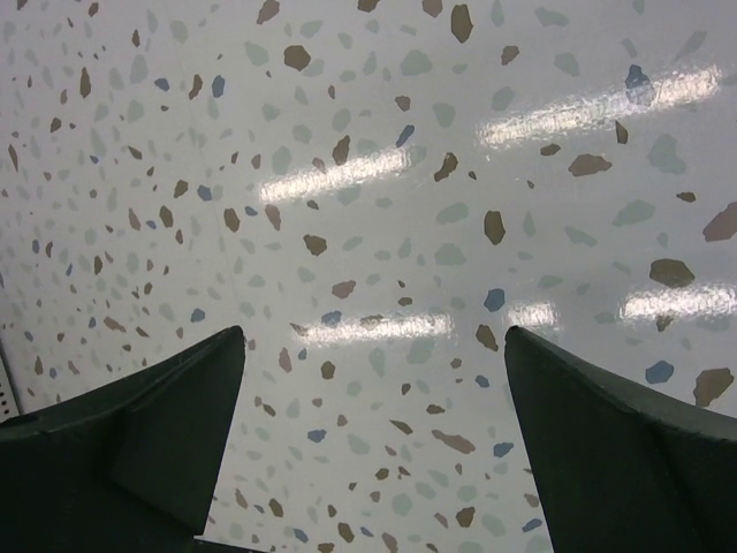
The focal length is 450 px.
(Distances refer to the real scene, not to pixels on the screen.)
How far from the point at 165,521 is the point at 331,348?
9.83 inches

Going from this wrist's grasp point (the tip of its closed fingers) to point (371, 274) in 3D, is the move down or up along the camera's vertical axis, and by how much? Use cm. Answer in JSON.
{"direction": "up", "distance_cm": 2.4}

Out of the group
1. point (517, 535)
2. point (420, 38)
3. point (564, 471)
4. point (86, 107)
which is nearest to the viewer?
point (564, 471)

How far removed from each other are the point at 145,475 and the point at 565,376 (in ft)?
0.29

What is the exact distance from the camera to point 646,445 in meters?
0.07

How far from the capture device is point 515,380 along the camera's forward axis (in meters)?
0.14

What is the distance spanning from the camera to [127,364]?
1.471ft

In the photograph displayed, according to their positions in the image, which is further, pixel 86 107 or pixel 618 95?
pixel 86 107

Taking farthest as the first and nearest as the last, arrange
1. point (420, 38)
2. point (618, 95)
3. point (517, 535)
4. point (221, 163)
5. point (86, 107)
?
point (86, 107), point (221, 163), point (517, 535), point (420, 38), point (618, 95)

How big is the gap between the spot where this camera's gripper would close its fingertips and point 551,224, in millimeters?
161

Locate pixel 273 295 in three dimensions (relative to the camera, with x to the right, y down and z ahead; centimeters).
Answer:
(-8.2, 0.9, 35.5)

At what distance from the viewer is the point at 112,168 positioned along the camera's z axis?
399 millimetres

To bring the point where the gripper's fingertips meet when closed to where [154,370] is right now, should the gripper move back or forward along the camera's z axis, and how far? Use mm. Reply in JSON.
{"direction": "back", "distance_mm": 46}

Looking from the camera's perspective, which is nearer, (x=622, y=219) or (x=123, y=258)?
(x=622, y=219)

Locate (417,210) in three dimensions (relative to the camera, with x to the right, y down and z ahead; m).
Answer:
(0.026, -0.047, 0.293)

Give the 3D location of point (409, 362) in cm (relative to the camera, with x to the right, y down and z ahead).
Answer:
(2.2, 5.5, 31.9)

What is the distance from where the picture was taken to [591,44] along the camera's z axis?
0.23 m

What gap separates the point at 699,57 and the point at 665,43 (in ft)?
0.06

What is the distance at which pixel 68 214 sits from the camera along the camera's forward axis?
1.433 feet

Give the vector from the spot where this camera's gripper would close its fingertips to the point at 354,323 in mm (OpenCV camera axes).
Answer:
(-16, 11, 181)

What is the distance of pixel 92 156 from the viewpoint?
1.330 ft

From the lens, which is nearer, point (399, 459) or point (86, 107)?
point (399, 459)

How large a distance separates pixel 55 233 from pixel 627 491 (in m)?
0.53

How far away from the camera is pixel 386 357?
0.33 meters

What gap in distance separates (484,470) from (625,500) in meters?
0.26

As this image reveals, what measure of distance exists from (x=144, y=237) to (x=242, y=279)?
0.365 ft

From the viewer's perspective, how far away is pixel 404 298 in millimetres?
310
